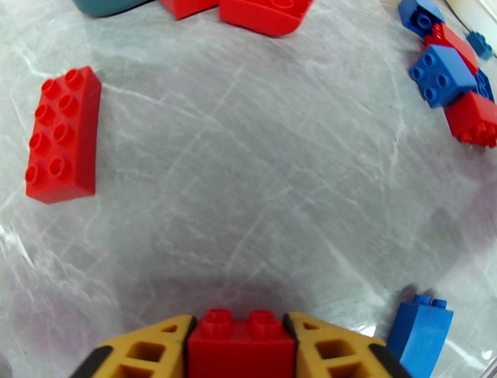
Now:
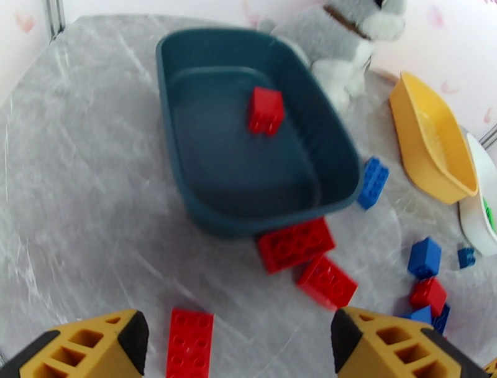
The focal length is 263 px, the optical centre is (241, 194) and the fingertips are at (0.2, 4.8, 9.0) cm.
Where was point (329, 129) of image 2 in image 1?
out of view
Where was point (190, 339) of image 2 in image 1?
[54, 104]
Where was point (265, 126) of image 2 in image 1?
out of view
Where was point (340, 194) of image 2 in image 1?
out of view
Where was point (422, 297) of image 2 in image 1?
[438, 41]
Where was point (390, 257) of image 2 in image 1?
[370, 8]
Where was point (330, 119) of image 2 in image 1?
out of view
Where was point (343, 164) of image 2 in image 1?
out of view
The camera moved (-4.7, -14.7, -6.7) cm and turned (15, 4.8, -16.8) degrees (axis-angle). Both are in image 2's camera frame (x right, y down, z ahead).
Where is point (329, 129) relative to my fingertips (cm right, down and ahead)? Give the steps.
Same point in image 1: out of view, so can't triangulate
Depth ≈ 24.5 cm
Right of the camera ≈ 8.8 cm
Down from the camera ≈ -6.5 cm
Offset = (right, down, depth) - fingertips = (8.8, -6.5, 24.5) - (0.2, 4.8, 9.0) = (8.6, -11.3, 15.5) cm
If I closed now, would that point be between the fingertips? no
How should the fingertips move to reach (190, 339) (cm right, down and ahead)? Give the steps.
Same point in image 1: (54, 104)
Lens distortion: too large to triangulate
Depth ≈ 16.5 cm
Right of the camera ≈ -3.7 cm
Down from the camera ≈ 10.4 cm
Offset = (right, down, depth) - fingertips = (-3.7, 10.4, 16.5) - (0.2, 4.8, 9.0) = (-3.9, 5.6, 7.5) cm
If I closed now, would that point be between the fingertips? no
